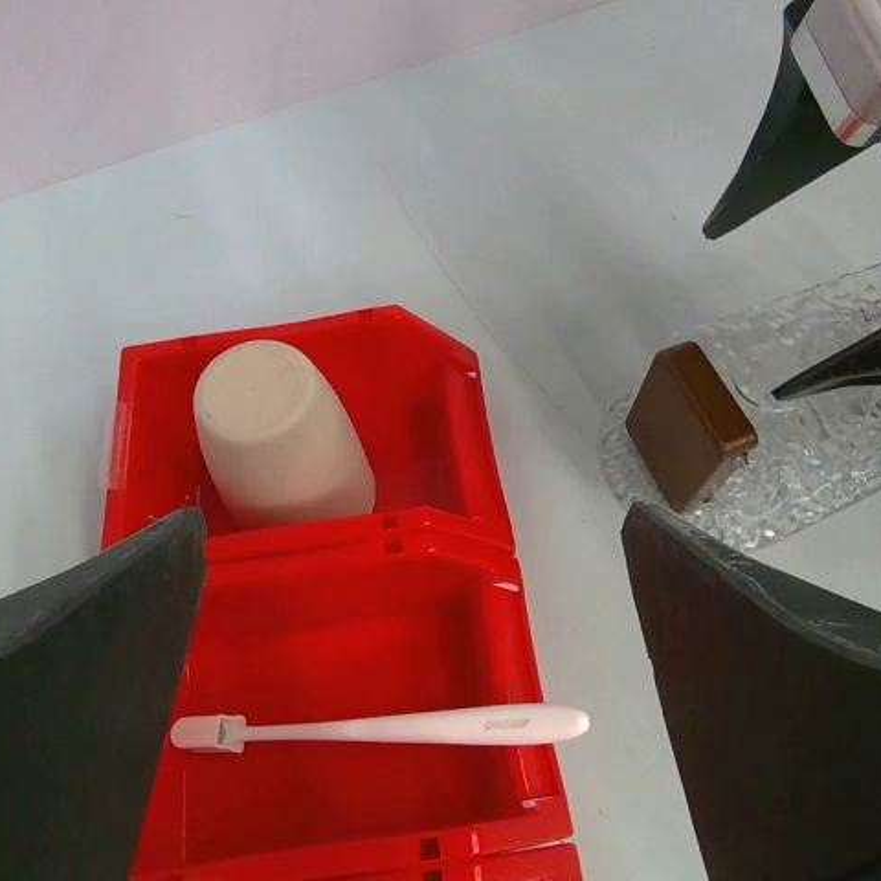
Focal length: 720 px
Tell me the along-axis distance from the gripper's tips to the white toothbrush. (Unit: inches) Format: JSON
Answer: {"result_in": 0.4}
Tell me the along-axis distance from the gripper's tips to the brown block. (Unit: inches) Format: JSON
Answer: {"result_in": 5.3}
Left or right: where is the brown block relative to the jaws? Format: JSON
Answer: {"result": "right"}
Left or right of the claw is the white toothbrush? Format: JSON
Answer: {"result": "right"}
